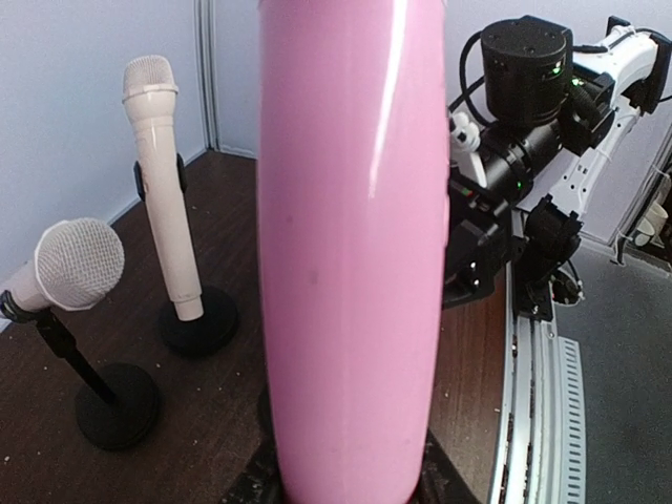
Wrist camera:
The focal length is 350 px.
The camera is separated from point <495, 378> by 41.4 centimeters.
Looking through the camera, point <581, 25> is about 42.7 centimeters away.
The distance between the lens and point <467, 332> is 46.6 centimeters.
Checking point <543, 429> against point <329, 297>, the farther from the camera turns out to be point <543, 429>.
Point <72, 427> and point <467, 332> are 52.9 centimeters apart.
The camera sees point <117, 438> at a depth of 29.5 centimeters.
